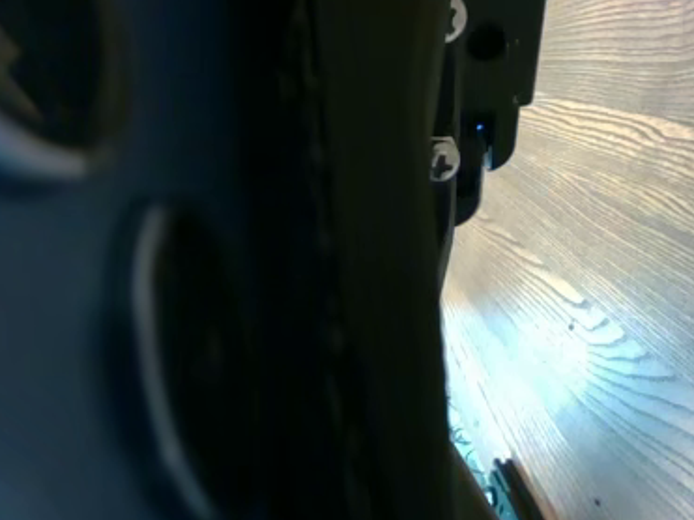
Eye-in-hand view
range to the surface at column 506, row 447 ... 27.1 in
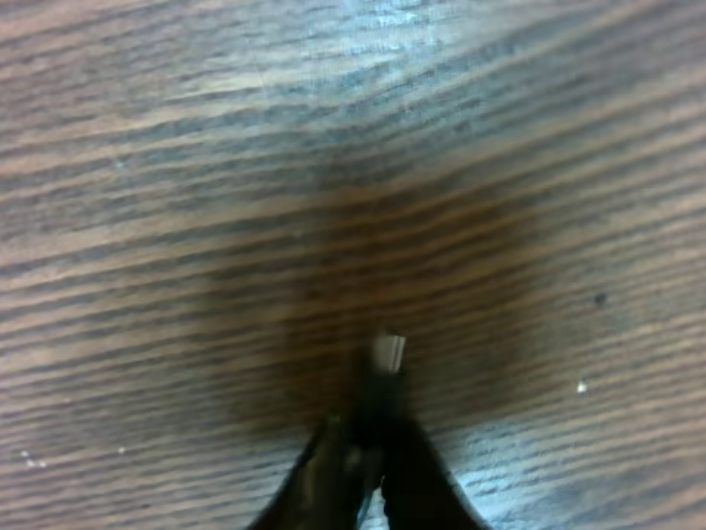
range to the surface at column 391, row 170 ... 3.5 in
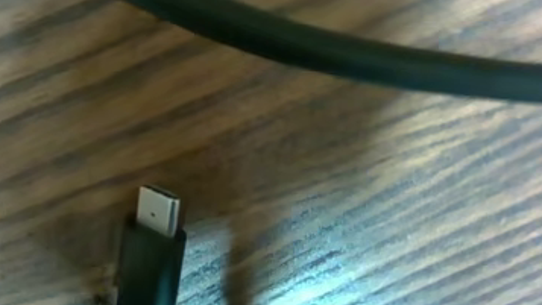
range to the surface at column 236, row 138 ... 3.5 in
